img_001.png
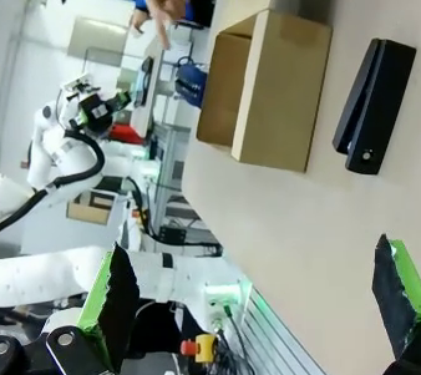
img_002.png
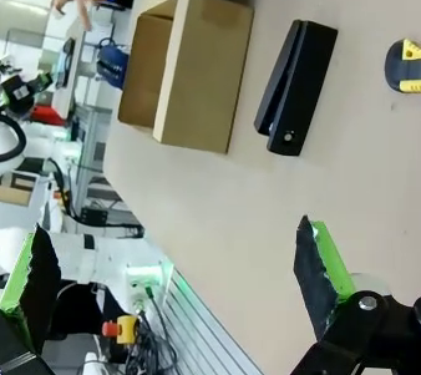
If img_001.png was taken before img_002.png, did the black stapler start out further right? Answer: yes
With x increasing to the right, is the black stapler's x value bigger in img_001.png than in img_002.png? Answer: yes
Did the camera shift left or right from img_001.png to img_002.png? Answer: right
